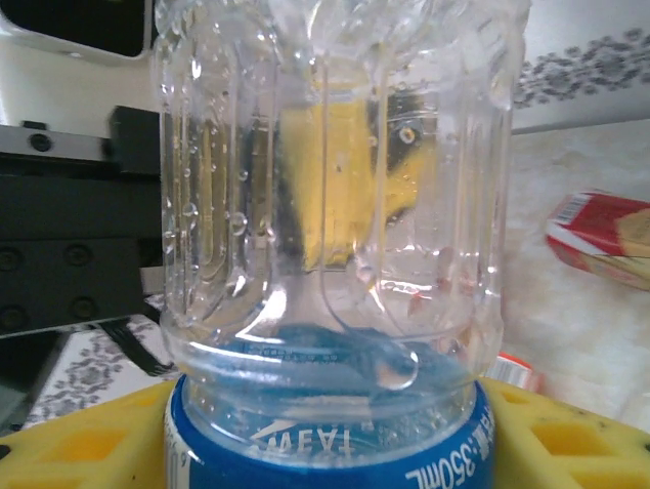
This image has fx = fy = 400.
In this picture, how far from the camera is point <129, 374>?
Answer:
671 mm.
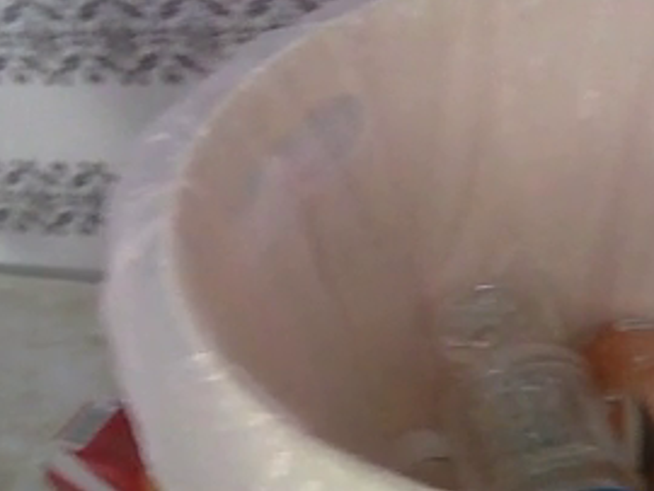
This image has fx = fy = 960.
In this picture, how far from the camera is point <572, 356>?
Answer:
380 mm.
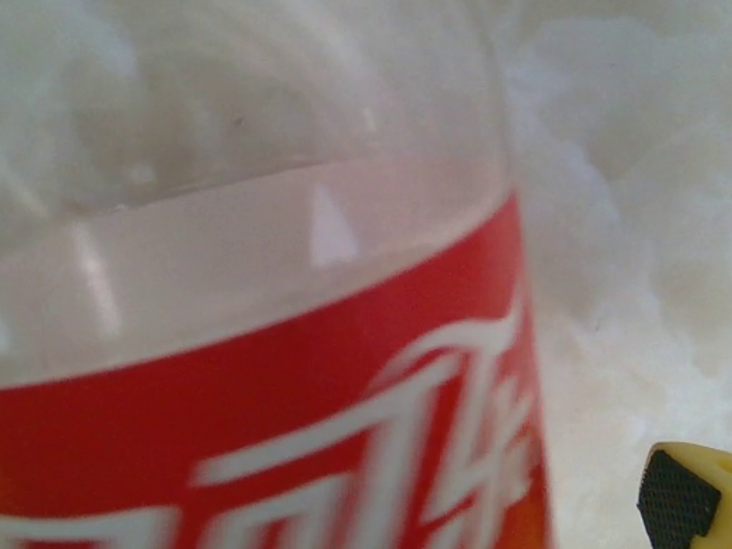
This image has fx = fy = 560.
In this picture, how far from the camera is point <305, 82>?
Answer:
88 mm.
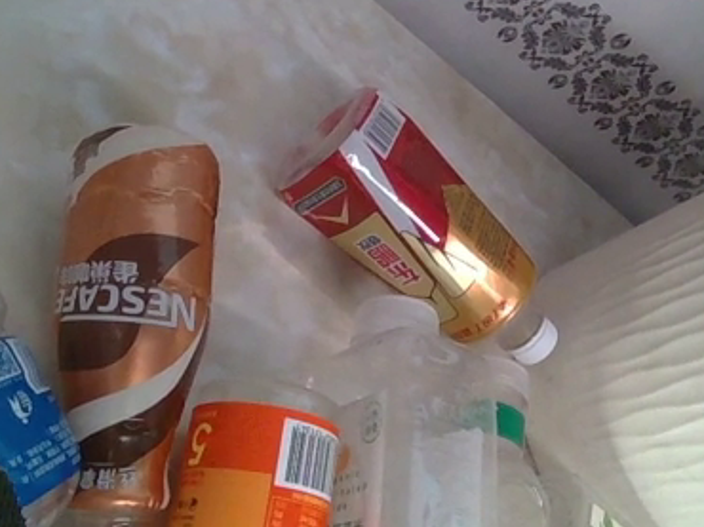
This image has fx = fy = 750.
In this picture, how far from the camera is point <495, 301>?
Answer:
395 mm.
